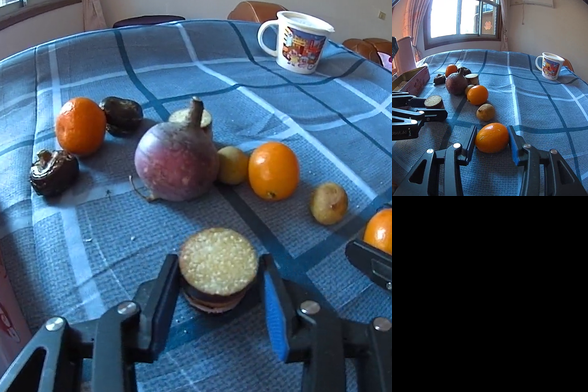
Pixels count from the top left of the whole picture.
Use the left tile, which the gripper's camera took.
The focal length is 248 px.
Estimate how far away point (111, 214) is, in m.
0.14
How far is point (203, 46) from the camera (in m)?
0.34
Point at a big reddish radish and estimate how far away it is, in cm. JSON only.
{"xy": [178, 164], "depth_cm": 13.0}
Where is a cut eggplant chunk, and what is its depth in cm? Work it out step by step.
Position in the image: (218, 270)
Edge pixels: (180, 270), (256, 270)
Span in pixels = 256 - 180 = 76 px
Physical span ~ 3.2 cm
Distance = focal length * physical span / span in pixels = 248 * 3.2 / 76 = 10.4 cm
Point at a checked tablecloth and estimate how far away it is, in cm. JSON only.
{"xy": [307, 124], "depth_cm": 24.1}
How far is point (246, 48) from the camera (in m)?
0.37
